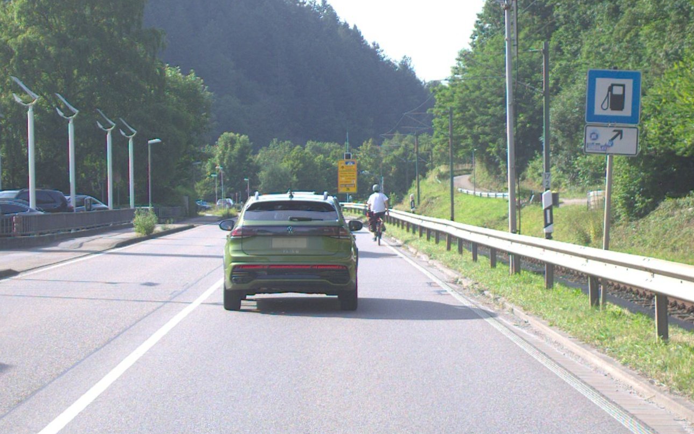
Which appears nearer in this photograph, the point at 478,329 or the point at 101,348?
the point at 101,348

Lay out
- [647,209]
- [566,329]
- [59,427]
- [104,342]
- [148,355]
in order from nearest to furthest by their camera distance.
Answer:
[59,427]
[148,355]
[104,342]
[566,329]
[647,209]

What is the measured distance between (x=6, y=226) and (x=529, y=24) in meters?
23.9

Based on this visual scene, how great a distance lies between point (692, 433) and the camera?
11796 mm

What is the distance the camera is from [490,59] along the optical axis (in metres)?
74.2

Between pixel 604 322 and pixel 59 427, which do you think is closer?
pixel 59 427

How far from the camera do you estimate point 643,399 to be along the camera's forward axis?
545 inches

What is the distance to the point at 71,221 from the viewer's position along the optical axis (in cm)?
5415

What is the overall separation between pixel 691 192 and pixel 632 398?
55.7 meters

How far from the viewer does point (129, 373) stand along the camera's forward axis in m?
15.3

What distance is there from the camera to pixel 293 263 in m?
22.4

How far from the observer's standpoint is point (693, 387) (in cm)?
1337

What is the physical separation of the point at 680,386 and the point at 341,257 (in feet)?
29.8

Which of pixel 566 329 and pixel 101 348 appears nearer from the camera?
pixel 101 348

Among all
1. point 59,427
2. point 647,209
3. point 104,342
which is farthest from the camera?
point 647,209

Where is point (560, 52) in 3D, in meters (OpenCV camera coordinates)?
(8.59, -6.56, 74.23)

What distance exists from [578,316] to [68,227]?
115 ft

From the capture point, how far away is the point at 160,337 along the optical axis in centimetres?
1920

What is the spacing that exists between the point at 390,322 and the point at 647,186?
49434 millimetres

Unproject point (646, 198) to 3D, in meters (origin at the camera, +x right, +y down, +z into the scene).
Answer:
(11.29, -0.71, 69.77)

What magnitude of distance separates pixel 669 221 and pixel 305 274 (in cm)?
4550

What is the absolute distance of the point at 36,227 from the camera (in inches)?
2028

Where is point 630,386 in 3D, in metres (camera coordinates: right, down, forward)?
(2.26, 1.35, 14.78)
